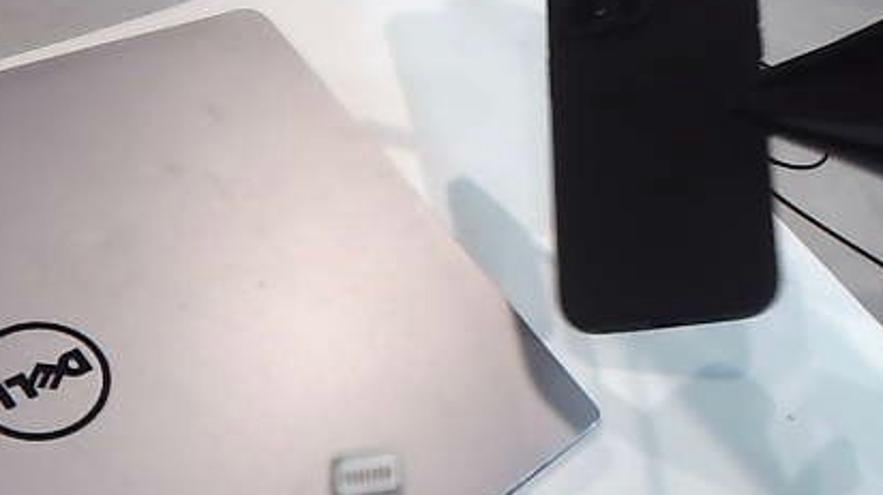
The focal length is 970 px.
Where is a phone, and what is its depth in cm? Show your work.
Location: (652, 11)
Endpoints: (552, 128), (742, 114)
Size in the image = sqrt((742 - 552)**2 + (128 - 114)**2) = 191 px
True size ~ 7.0 cm
Depth = focal length * true size / size in the image = 970 * 7.0 / 191 = 35.5 cm
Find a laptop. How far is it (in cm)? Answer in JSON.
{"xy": [106, 288], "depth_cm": 31.8}
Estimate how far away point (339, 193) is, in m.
0.378
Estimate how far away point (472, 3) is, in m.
0.504
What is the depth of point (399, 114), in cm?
44.2
